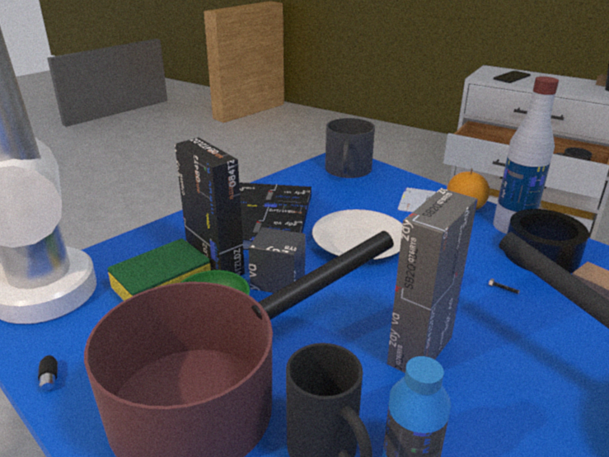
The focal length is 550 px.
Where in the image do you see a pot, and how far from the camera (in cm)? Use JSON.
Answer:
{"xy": [195, 365], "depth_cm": 60.2}

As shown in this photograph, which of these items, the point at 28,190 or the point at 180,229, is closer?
the point at 28,190

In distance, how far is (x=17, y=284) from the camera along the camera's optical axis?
663 millimetres

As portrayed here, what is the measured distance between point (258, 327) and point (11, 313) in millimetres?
315

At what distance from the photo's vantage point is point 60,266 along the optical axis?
2.236 feet

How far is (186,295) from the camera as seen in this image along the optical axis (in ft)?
1.920

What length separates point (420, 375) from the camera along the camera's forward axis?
0.444 metres

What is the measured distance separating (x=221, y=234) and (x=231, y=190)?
0.194 ft

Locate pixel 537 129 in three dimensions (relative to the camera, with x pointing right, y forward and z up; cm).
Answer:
(32.4, 77.3, 13.8)

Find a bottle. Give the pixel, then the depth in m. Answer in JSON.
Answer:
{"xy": [528, 156], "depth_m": 0.785}

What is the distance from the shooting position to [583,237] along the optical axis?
75.4cm

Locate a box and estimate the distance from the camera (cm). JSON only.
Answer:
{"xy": [276, 259], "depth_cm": 69.1}

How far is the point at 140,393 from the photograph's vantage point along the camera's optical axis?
567mm

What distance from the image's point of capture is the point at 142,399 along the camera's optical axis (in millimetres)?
560

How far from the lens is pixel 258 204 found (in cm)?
89.2

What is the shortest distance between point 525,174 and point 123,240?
0.600m

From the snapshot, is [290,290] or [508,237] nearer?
[290,290]

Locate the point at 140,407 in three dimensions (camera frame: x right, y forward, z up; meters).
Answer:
(-0.131, 0.437, -0.143)

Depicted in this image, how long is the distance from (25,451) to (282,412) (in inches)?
47.57

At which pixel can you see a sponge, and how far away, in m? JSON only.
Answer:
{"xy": [156, 268], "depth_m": 0.710}
